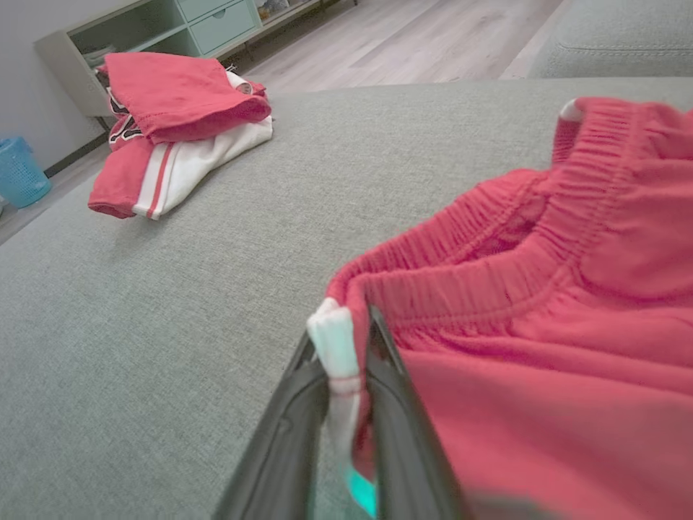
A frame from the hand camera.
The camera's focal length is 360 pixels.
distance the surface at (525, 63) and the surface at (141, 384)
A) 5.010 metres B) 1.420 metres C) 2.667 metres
B
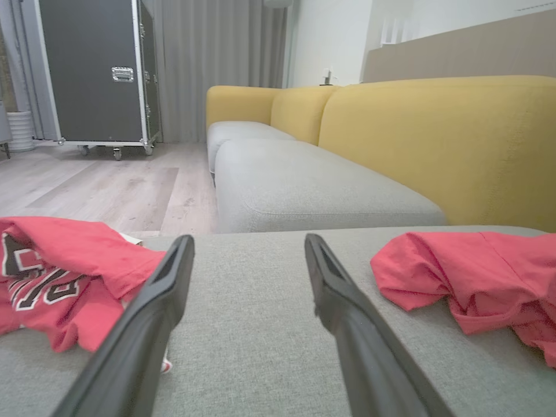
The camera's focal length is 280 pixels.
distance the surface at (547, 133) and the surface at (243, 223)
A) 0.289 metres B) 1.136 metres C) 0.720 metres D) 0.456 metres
C
